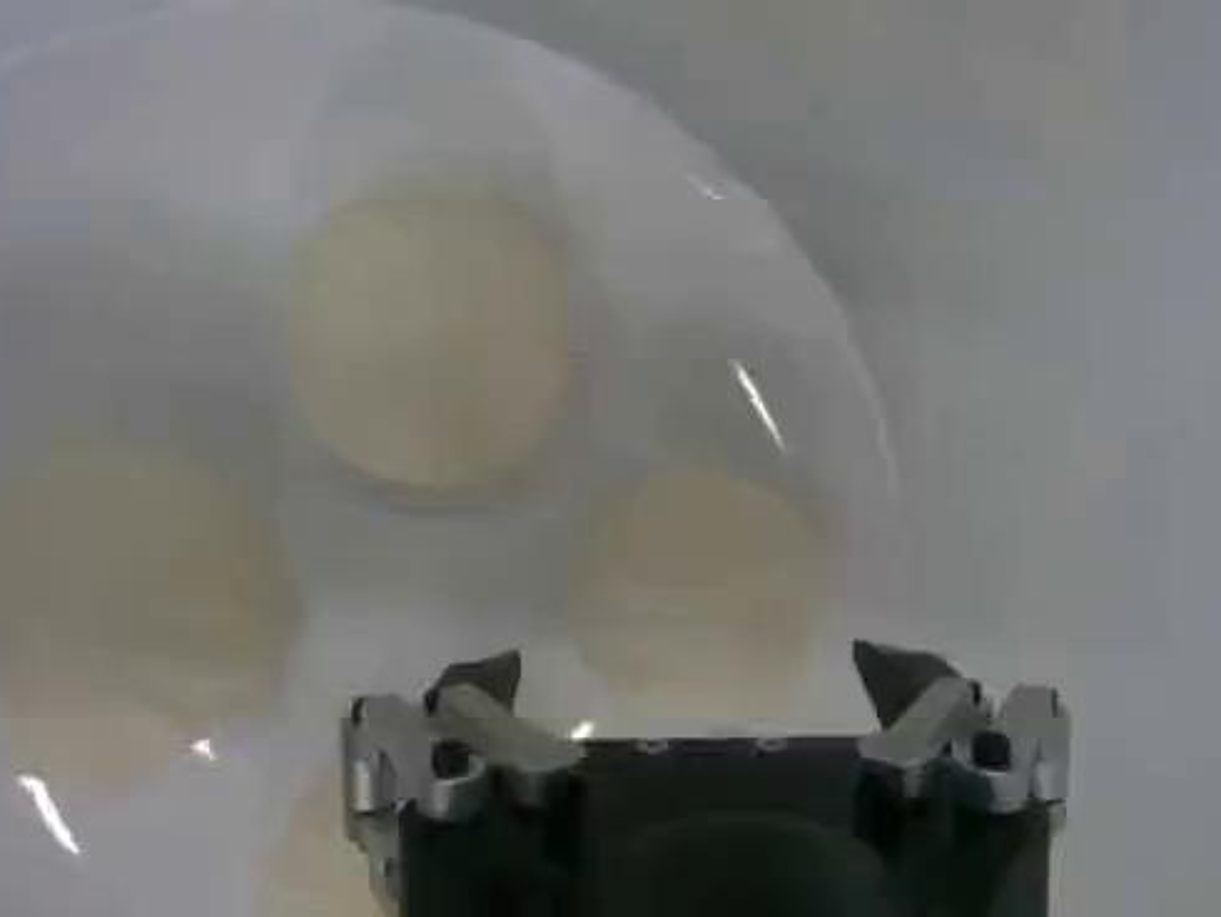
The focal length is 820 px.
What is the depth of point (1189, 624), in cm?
31.9
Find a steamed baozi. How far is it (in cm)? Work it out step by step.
Position in the image: (427, 332)
Opposite edges: (428, 198), (428, 489)
Apparent size = 489 − 198 = 291 px
True size ≈ 8.1 cm
Distance from the camera = focal length × true size ÷ apparent size = 820 × 8.1 ÷ 291 = 22.8 cm
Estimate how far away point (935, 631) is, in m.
0.28
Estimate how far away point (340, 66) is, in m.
0.20
